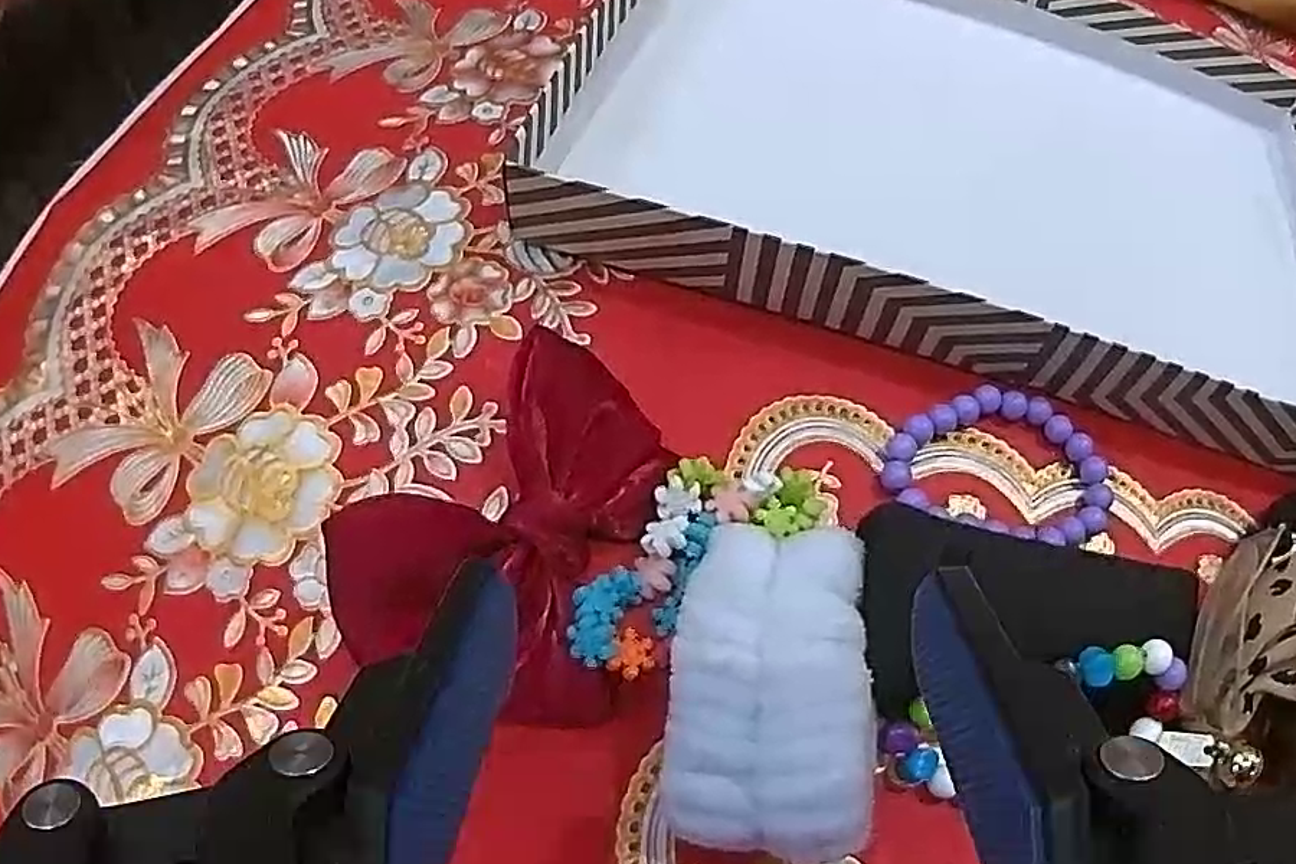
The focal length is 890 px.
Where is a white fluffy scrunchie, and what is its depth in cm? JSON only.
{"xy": [765, 763], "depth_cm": 18.1}
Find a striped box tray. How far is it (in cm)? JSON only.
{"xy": [1118, 216], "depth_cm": 33.6}
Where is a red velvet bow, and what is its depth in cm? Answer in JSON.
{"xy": [589, 457], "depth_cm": 23.9}
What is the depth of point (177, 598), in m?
0.222
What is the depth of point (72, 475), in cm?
23.8
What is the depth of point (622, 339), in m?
0.284
